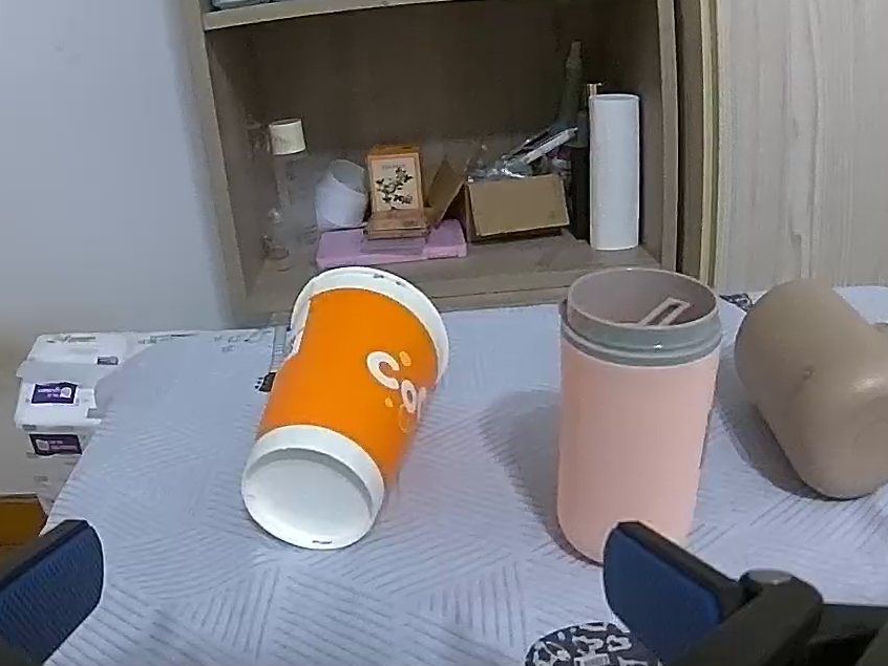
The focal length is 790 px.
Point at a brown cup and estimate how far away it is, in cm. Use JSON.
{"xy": [829, 386], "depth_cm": 30.2}
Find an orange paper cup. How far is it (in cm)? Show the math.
Pixel: (352, 407)
Edge pixels: (268, 386), (414, 432)
Size in pixels = √((414 − 268)² + (432 − 386)²) = 153 px
Real size ≈ 7.0 cm
Depth = focal length × real size ÷ size in pixels = 790 × 7.0 ÷ 153 = 36.1 cm
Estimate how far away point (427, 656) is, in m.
0.281
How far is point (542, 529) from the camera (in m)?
0.341
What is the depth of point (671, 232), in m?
0.818
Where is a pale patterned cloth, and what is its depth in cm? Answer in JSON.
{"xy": [336, 643], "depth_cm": 29.2}
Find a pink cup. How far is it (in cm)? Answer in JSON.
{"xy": [637, 412], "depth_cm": 27.2}
